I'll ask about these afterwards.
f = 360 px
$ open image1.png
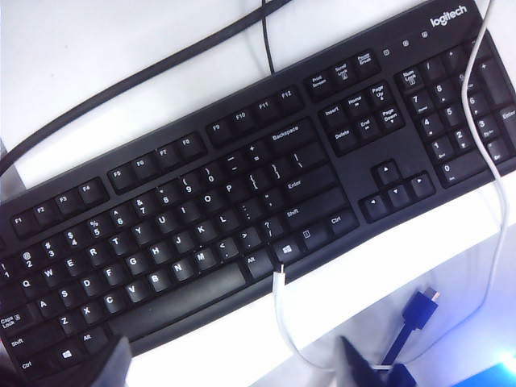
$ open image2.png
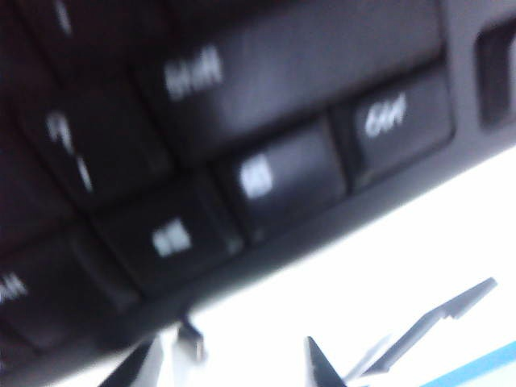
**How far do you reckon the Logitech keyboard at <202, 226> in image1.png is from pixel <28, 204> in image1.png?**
approx. 5.3 inches

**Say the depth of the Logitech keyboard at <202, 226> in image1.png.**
approx. 11.1 inches

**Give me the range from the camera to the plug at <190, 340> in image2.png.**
approx. 3.7 inches

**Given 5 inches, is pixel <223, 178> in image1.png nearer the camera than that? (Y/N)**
N

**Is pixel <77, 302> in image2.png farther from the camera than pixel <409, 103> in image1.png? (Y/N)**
N

